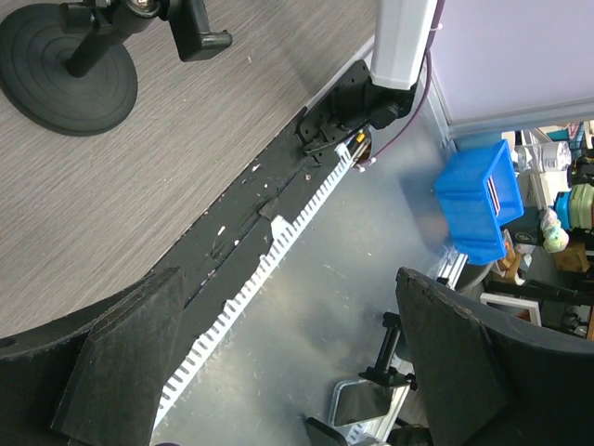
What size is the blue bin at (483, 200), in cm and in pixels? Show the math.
Actual span ≈ 25.5 cm
Edges: (466, 149), (495, 260)
Span in pixels = sqrt((495 - 466)^2 + (260 - 149)^2) = 115 px
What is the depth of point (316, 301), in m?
0.557
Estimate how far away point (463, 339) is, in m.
0.091
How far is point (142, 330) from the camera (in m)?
0.107
